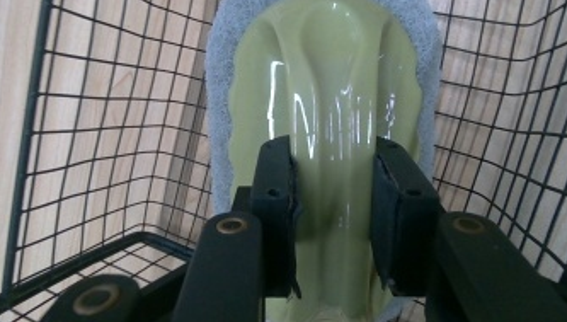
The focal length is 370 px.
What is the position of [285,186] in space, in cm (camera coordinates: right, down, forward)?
(0.0, 0.5, 7.7)

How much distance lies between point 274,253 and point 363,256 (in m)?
0.025

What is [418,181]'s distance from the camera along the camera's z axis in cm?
7.8

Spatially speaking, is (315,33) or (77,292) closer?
(77,292)

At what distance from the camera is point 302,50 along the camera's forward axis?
0.087 metres

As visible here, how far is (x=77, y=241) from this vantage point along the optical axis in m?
0.219

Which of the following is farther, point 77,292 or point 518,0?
point 518,0

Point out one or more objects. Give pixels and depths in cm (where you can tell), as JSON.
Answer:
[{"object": "scrubber", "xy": [326, 103], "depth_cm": 8.7}, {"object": "wire basket", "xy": [75, 113]}]

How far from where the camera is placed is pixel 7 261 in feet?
0.392

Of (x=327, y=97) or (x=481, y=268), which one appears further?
(x=327, y=97)

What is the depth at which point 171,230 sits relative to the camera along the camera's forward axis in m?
0.192

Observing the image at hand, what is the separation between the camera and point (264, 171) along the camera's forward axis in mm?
83

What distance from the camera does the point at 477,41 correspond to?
140 millimetres

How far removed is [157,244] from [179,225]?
0.048ft

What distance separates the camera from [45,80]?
0.215m

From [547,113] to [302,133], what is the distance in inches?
4.28

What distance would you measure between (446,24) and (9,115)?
24.6cm

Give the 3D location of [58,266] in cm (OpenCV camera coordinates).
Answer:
(-8.7, 4.1, 14.6)
